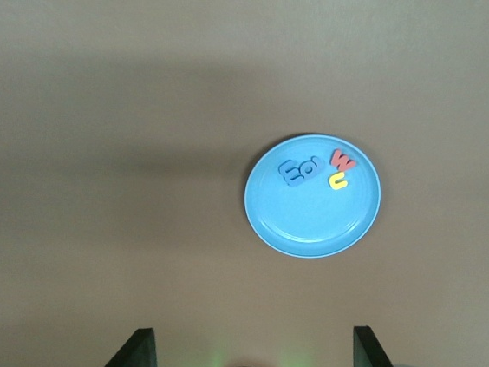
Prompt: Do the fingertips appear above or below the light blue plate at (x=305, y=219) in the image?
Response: below

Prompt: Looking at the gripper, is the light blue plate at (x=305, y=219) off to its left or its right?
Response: right

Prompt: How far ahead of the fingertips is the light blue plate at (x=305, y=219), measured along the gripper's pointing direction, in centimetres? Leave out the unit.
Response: 36.2

